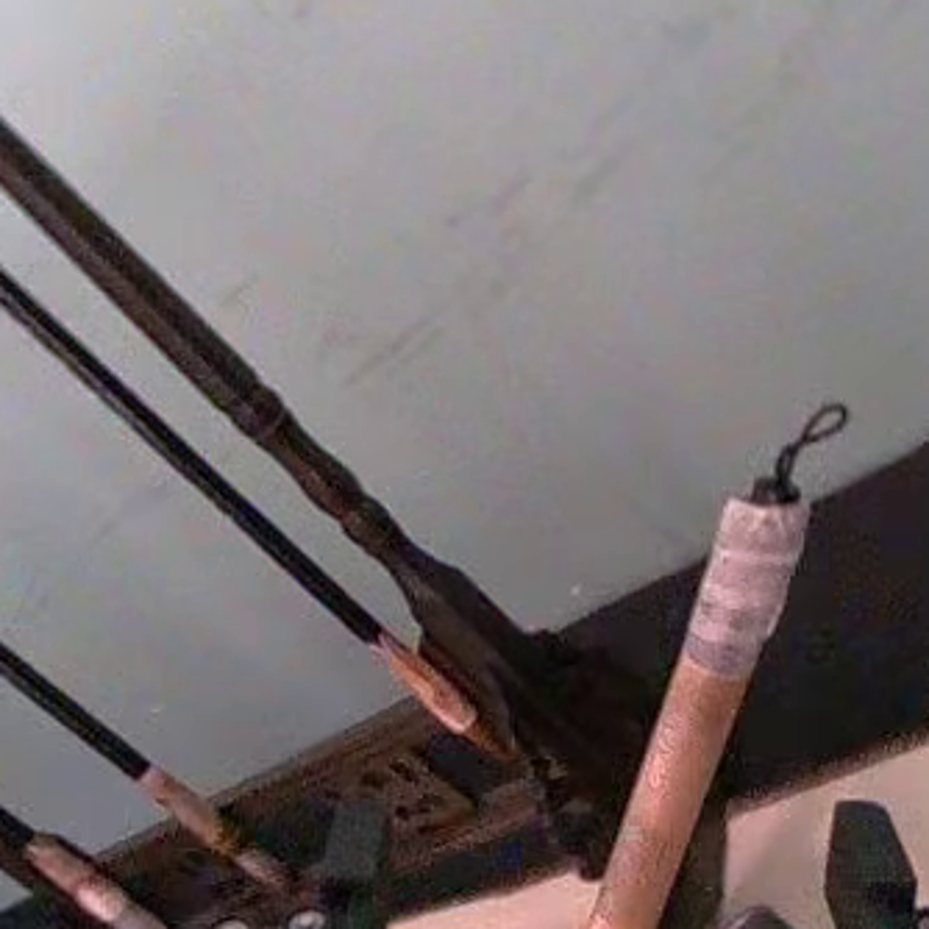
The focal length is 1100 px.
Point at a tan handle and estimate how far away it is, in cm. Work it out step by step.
Position in the image: (666, 752)
Edge pixels: (665, 692), (736, 716)
Size in pixels = √((736 − 665)² + (716 − 692)²) = 75 px
Actual size ≈ 1.4 cm
Distance = focal length × actual size / size in pixels = 1100 × 1.4 / 75 = 20.5 cm
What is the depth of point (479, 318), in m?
0.457
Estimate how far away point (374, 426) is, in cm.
50.2
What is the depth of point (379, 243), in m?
0.444
